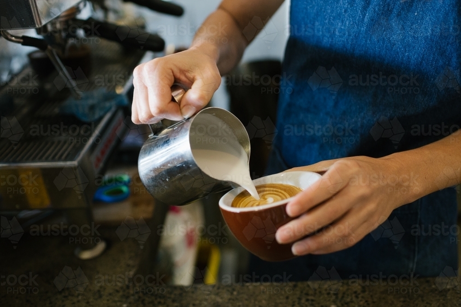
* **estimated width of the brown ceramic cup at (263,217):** 84 mm
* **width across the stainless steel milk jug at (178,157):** 92 mm
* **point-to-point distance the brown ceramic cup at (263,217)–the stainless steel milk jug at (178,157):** 95 mm
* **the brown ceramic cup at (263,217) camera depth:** 530 mm
